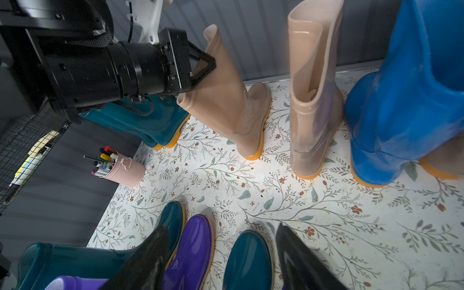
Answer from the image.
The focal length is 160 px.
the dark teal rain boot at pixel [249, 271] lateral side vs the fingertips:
Right
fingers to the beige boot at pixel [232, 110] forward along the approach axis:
25.7 cm
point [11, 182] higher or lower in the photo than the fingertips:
Higher
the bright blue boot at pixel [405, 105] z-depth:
14.5 cm
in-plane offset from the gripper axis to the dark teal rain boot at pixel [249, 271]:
Right by 4.2 cm / down by 23.2 cm
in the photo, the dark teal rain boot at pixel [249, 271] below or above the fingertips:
Below
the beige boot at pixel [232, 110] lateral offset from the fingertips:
Right by 1.3 cm
